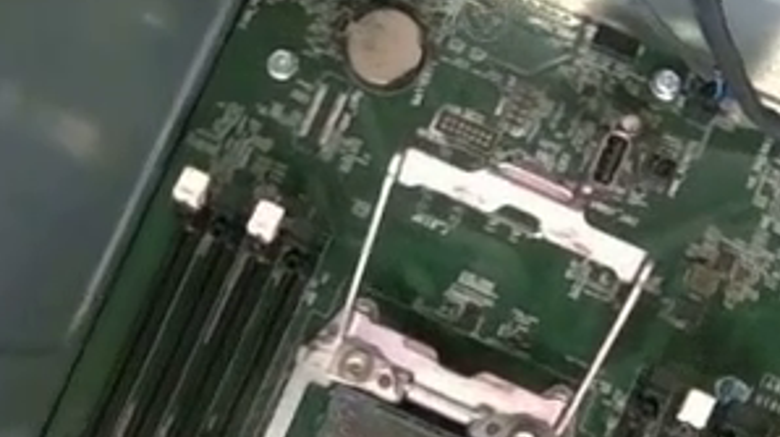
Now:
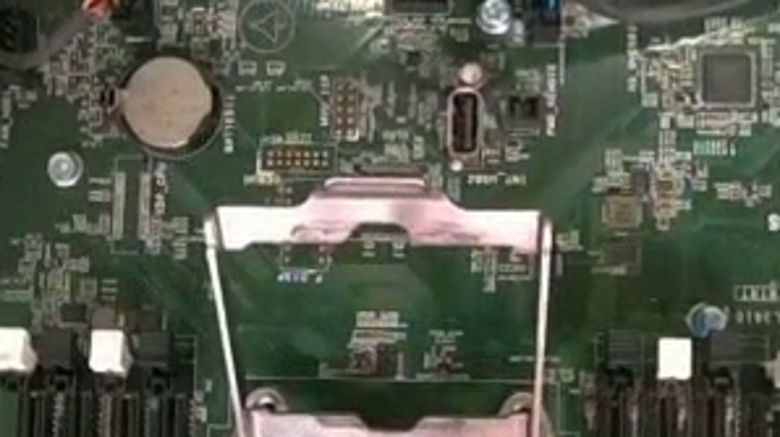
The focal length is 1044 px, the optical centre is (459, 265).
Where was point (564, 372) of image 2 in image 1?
[603, 385]
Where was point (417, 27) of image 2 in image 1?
[601, 68]
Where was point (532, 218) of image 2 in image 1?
[639, 255]
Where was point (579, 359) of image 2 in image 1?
[620, 379]
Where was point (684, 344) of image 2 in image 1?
[708, 401]
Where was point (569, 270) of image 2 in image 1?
[640, 307]
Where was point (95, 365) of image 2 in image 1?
[251, 226]
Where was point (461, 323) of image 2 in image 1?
[540, 312]
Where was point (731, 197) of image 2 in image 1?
out of view
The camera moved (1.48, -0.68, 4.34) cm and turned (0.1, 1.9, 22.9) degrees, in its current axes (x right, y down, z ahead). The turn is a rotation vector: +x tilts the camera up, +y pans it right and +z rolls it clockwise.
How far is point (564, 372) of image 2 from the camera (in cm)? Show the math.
Same point in image 1: (603, 385)
Lens distortion: small
Corrected for the turn = (603, 385) rotated by (-0.1, -1.9, -22.9) degrees = (604, 328)
Shift in y = 328 - 372 = -44 px
Pixels from centre = 328 - 265 = 63 px
Depth = (focal length * move down - pixels from centre * move ahead) / shift = (1044 * (-0.68) - 63 * 4.34) / (-44) = (-709.92 - 273.42) / (-44) = -983.34 / (-44) = 22.3 cm
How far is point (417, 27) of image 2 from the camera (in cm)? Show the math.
Same point in image 1: (601, 68)
Lens distortion: small
Corrected for the turn = (601, 68) rotated by (-0.1, -1.9, -22.9) degrees = (480, 38)
Shift in x = 480 - 417 = 63 px
Pixels from centre = 480 - 459 = 21 px
Depth = (focal length * move right - pixels from centre * move ahead) / shift = (1044 * 1.48 - 21 * 4.34) / 63 = (1545.12 - 91.14) / 63 = 1453.98 / 63 = 23.1 cm
